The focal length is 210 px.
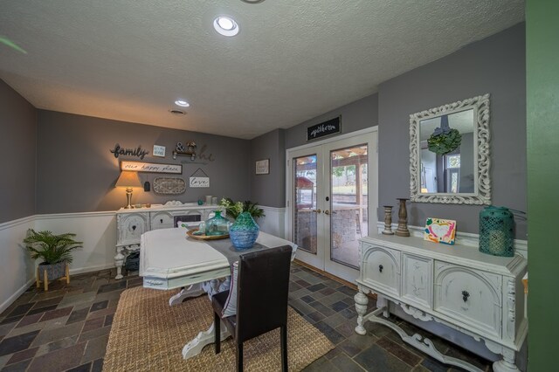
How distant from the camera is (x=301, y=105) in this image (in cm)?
301

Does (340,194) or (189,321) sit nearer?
(189,321)

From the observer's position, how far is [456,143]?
71.6 inches

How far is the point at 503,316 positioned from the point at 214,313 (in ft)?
6.46

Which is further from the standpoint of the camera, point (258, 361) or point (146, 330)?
point (146, 330)

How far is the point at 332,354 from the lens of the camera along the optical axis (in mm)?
1705

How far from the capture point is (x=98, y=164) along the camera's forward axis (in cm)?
350

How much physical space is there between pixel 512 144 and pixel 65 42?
359 cm

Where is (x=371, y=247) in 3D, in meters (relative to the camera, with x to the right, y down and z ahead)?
(0.87, 0.58, 1.94)

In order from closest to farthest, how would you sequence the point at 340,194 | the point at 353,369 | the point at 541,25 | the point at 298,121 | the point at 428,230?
the point at 541,25
the point at 353,369
the point at 428,230
the point at 340,194
the point at 298,121

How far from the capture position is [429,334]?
1941 millimetres

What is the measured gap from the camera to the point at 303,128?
378 cm

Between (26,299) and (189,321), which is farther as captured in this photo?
(26,299)

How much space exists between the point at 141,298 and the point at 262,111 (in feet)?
9.89

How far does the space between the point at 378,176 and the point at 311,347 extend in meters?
1.89

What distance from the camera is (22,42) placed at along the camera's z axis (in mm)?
1672

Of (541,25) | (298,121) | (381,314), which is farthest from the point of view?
(298,121)

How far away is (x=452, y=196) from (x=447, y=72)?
1.12 meters

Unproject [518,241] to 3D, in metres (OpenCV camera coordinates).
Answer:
(1.73, 0.40, 1.49)

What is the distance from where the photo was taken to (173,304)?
240 centimetres

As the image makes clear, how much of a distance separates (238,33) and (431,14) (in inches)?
54.2

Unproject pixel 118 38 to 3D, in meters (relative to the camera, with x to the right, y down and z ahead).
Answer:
(-1.28, -1.17, 1.64)

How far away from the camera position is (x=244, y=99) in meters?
2.79
